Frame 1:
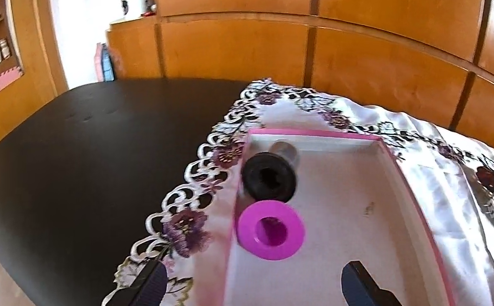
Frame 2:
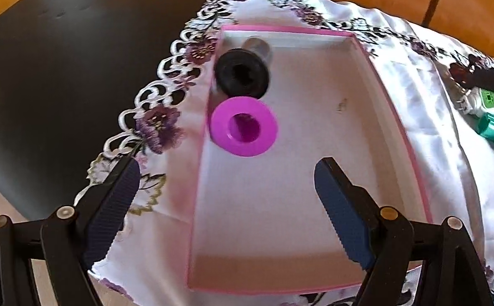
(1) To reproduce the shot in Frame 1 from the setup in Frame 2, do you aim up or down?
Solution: up
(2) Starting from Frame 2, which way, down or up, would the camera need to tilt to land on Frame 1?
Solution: up
